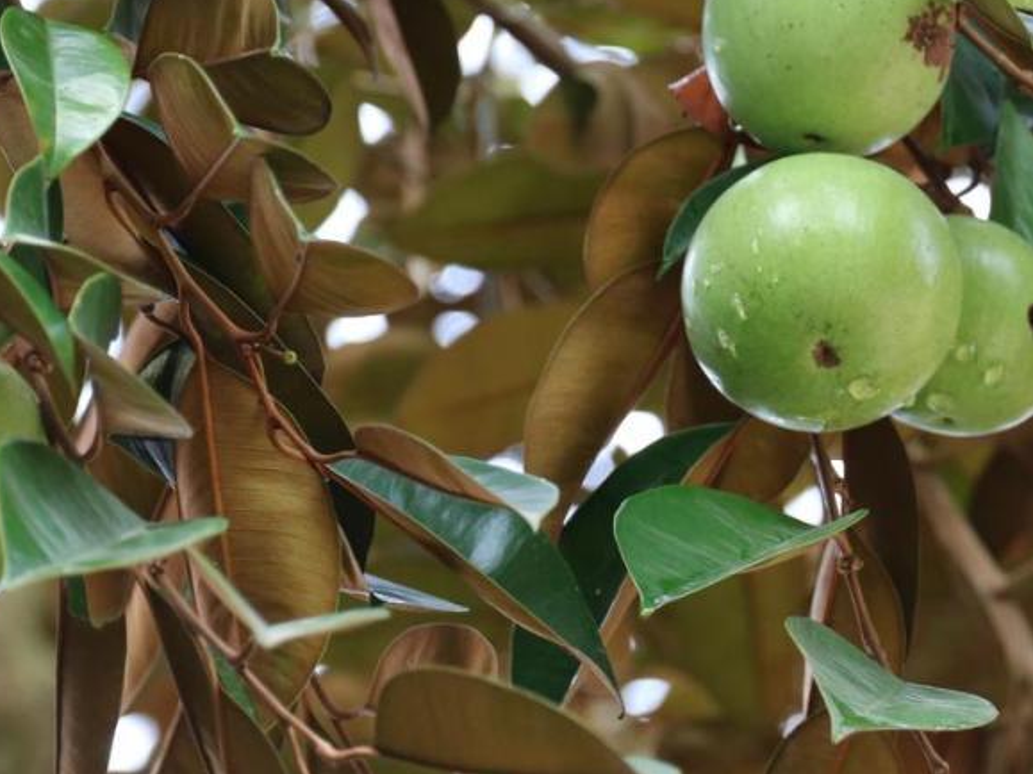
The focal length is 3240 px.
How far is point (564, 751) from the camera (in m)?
0.799
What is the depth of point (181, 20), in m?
0.874
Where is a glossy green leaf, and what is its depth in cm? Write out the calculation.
Location: (486, 551)
Edges: (343, 459), (609, 660)
Size in the image = sqrt((609 - 343)^2 + (660 - 459)^2) = 333 px
True size: about 8.3 cm
Distance = focal length * true size / size in the image = 3240 * 8.3 / 333 = 80.8 cm
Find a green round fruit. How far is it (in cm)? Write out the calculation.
Location: (821, 291)
Edges: (710, 378), (930, 207)
Size in the image = sqrt((930 - 710)^2 + (378 - 207)^2) = 279 px
True size: about 7.6 cm
Distance = focal length * true size / size in the image = 3240 * 7.6 / 279 = 88.3 cm
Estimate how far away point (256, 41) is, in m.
0.873
